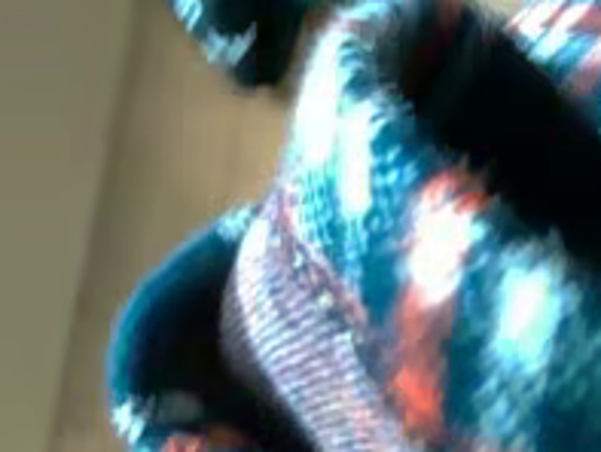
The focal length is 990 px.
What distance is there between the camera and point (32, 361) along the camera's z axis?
2.313 feet

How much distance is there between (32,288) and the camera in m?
0.696

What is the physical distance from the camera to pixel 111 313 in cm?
61.3

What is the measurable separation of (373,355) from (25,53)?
62.9 centimetres

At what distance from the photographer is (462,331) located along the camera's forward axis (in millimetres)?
68

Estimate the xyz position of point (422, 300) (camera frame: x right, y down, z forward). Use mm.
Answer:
(9, 5, 70)

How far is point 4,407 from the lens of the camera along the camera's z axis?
706 millimetres

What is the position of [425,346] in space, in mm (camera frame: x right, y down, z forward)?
(9, 9, 70)

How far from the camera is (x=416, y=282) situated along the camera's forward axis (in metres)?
0.070

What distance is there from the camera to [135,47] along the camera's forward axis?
660 millimetres

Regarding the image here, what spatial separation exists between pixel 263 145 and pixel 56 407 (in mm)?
360

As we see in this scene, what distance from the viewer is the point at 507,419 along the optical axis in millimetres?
67

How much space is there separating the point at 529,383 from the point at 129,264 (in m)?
0.539

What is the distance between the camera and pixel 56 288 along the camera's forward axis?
2.299ft

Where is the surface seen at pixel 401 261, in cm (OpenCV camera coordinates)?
(0.7, 0.3, 7.0)

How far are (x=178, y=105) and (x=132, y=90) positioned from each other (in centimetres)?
10.6
